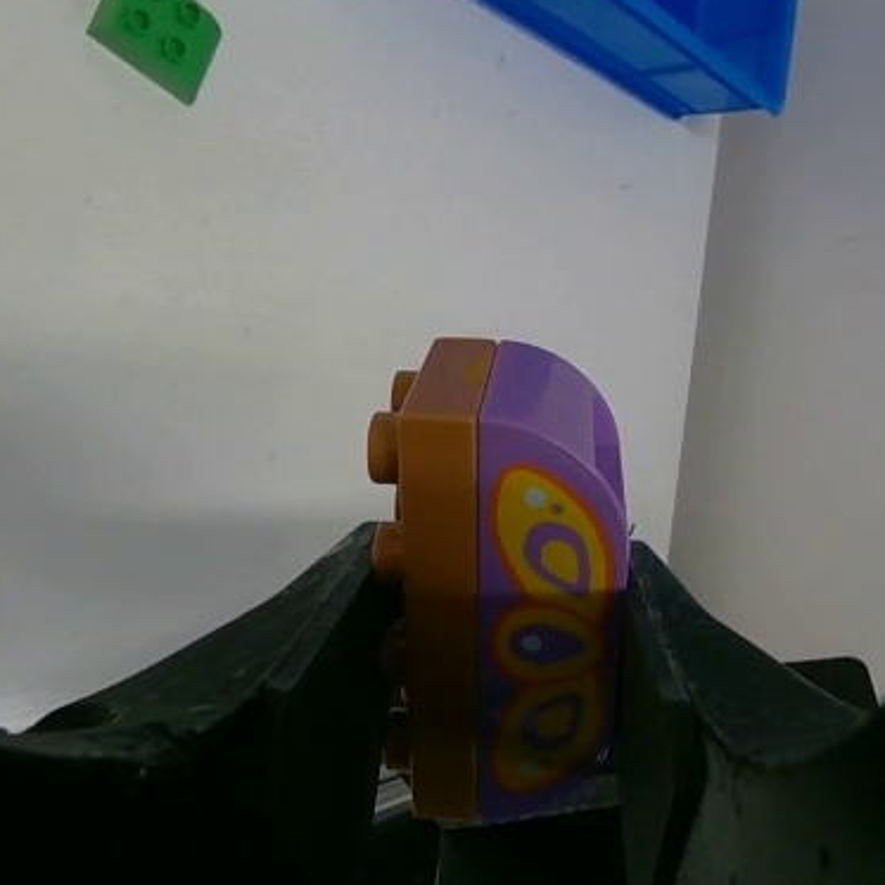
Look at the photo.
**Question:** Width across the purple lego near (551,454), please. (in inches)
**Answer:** It measures about 0.7 in.

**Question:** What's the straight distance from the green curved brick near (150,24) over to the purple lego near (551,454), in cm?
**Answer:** 32.7 cm

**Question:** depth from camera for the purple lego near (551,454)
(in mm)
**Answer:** The purple lego near (551,454) sits about 112 mm away.

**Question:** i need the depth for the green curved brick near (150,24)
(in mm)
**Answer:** 353 mm or so.

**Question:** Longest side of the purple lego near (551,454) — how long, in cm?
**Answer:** Around 6.6 cm long.

